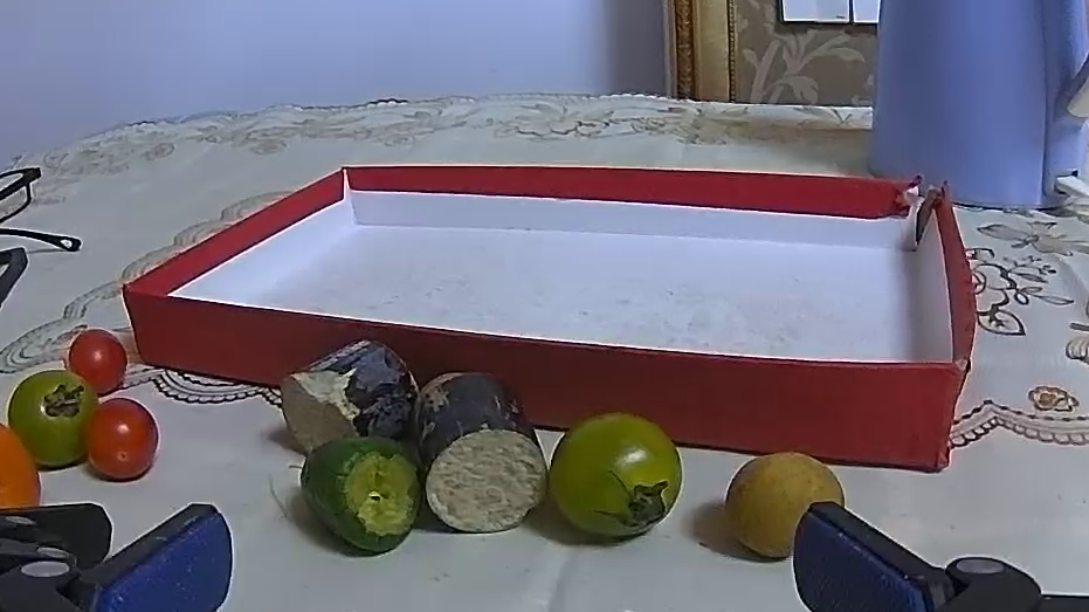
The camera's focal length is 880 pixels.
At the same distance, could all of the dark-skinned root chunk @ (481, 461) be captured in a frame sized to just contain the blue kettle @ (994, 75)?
yes
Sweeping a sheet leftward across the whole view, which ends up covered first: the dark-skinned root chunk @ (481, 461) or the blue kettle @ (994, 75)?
the blue kettle
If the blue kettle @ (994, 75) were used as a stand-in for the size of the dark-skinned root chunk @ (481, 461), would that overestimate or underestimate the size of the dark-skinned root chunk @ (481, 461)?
overestimate
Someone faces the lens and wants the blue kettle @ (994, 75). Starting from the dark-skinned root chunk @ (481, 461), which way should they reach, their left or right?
left
